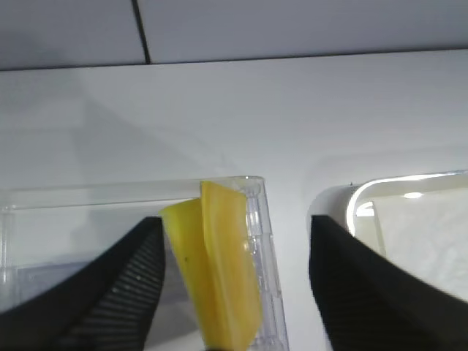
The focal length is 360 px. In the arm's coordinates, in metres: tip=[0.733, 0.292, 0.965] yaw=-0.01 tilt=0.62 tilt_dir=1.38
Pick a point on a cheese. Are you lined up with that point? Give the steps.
Cheese: at (223, 270)
Where the gripper would land, going straight down: (219, 242)
Error right in the picture ≈ 0.002 m
Error up in the picture ≈ -0.014 m
Picture right, in the arm's axes = (cos(yaw), sin(yaw)) = (cos(-0.01), sin(-0.01)) = (1.000, -0.010)
Picture up, in the arm's axes = (-sin(yaw), cos(yaw)) = (0.010, 1.000)
Move = error right × picture right + error up × picture up = 0.002 × (1.000, -0.010) + (-0.014) × (0.010, 1.000) = (0.002, -0.014) m
Target = tip + move = (0.733, 0.292) + (0.002, -0.014) = (0.735, 0.278) m
Length of the move = √(0.002² + (-0.014)²) = 0.014 m
Lined up (within 0.02 m)? 0.014 < 0.02, so yes
